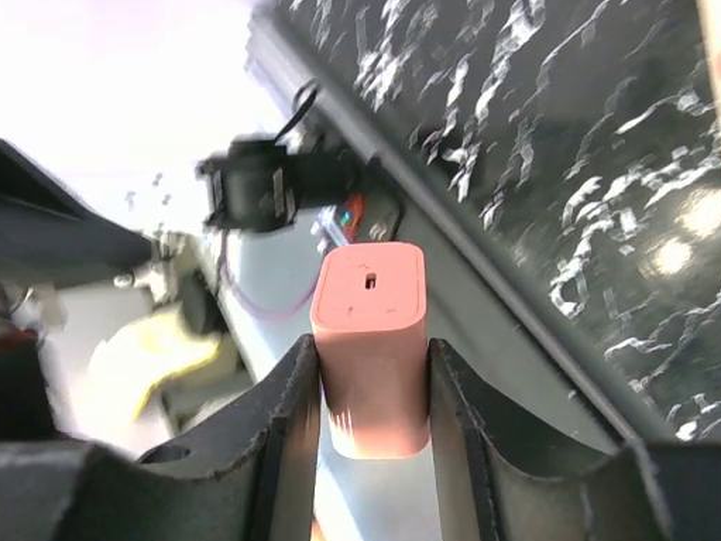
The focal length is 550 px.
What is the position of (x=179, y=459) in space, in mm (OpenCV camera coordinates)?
(-23, 24, 71)

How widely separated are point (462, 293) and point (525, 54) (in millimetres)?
190

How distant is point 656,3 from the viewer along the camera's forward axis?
0.28 m

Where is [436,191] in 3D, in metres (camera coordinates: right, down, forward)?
(0.064, -0.066, 0.465)

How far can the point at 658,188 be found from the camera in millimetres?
294

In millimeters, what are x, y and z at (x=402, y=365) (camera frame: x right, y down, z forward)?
(10, 22, 128)

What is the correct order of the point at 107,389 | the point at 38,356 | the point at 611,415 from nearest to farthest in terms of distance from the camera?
the point at 38,356
the point at 611,415
the point at 107,389

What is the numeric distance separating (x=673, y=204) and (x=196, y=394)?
2.45 meters

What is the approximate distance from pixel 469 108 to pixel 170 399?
7.502 feet

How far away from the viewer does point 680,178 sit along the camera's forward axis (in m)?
0.28

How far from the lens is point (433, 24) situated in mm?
429

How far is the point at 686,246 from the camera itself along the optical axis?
28.6 cm

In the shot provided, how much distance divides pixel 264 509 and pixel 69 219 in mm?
109

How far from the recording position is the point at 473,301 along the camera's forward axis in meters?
0.45

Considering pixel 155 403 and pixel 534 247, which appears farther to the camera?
pixel 155 403

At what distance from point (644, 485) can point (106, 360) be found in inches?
100.83

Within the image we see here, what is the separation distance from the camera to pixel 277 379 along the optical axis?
108 mm

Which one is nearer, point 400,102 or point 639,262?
point 639,262

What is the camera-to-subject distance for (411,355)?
0.418ft

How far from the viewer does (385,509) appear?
65.6 cm

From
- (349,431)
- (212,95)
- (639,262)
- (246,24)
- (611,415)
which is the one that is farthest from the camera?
(212,95)

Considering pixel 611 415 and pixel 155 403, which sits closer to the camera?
pixel 611 415

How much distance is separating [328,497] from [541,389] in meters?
0.51
